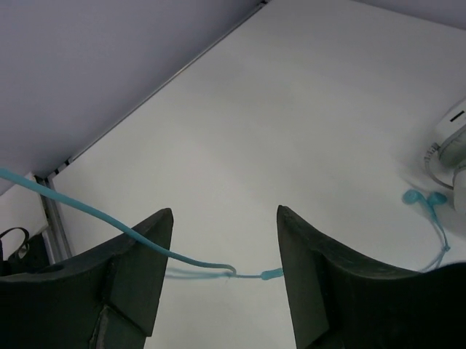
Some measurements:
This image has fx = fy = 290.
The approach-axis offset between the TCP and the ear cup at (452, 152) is 12.2 cm.
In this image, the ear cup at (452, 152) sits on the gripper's right.
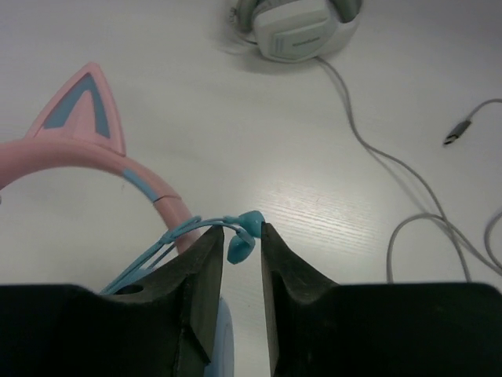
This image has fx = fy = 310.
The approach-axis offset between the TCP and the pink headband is 3.9 cm.
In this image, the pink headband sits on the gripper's left.
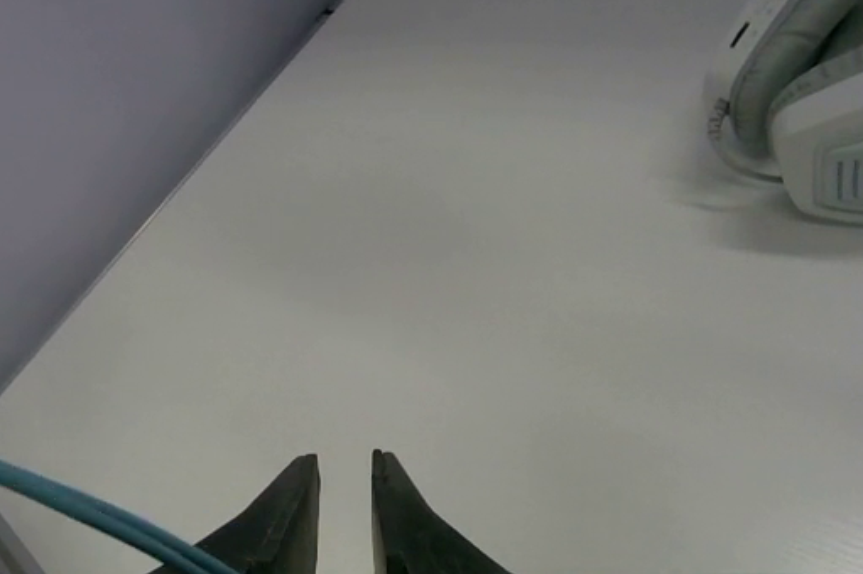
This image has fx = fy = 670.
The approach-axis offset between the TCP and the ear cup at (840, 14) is 28.0 cm.
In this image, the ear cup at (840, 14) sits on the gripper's right.
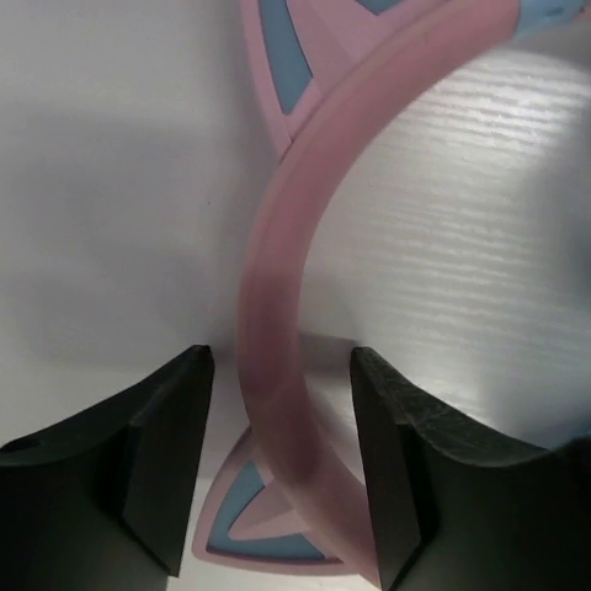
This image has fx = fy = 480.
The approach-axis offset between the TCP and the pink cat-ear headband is 2.4 cm.
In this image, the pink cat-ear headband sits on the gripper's right.
